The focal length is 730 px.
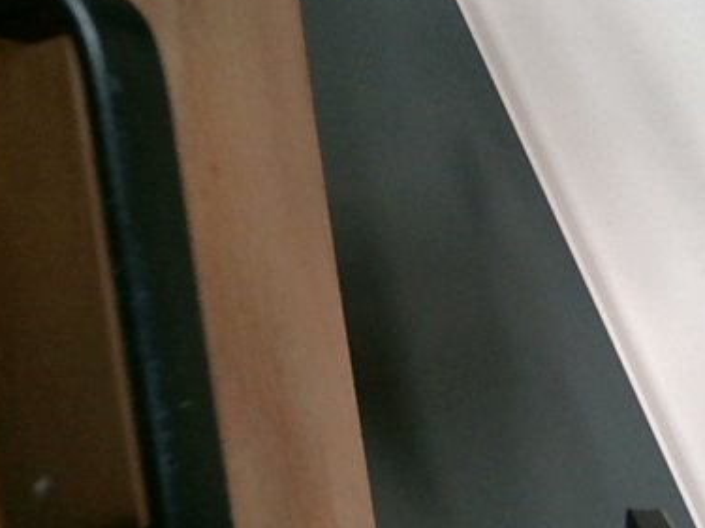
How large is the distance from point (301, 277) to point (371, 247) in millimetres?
208

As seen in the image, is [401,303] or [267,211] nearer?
[267,211]

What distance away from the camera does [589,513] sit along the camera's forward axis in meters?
0.35

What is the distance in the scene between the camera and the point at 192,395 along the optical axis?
0.382ft

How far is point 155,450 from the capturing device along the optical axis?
0.11 metres

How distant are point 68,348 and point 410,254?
27.3cm

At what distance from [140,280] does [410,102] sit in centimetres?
29.9

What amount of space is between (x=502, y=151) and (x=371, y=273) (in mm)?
102

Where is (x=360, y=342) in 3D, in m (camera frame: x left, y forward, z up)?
(-0.005, 0.418, -0.045)

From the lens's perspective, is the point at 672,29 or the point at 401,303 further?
the point at 401,303

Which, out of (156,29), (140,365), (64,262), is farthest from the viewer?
(156,29)

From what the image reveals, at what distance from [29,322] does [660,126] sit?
11.19 inches

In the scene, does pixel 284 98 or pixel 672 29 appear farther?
pixel 672 29

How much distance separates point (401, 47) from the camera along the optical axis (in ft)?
1.28

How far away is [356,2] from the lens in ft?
1.32

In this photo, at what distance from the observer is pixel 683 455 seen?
32.4 centimetres

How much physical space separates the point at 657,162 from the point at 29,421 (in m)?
0.29

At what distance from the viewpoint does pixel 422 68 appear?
38.6cm

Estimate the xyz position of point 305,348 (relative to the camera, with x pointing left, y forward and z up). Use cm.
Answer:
(1.2, 19.9, -2.3)

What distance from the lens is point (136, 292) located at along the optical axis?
0.11 m

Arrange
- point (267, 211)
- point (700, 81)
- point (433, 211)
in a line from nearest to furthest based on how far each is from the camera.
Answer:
point (267, 211)
point (700, 81)
point (433, 211)

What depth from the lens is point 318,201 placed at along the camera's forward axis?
21.6 cm

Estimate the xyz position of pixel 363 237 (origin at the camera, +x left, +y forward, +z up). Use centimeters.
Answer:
(-0.7, 41.2, 1.5)
